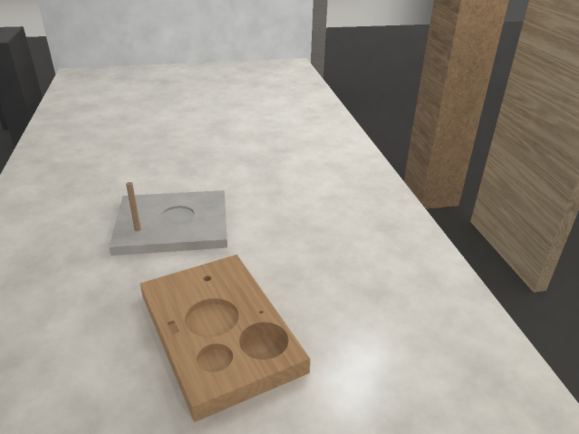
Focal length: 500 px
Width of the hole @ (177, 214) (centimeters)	4.4
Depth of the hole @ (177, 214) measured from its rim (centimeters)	0.4
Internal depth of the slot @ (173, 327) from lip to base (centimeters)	0.4
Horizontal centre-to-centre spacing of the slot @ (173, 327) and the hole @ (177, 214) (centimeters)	21.3
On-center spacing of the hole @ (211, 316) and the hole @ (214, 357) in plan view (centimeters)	5.2
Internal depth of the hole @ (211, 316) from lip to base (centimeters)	0.8
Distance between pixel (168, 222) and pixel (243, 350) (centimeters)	23.8
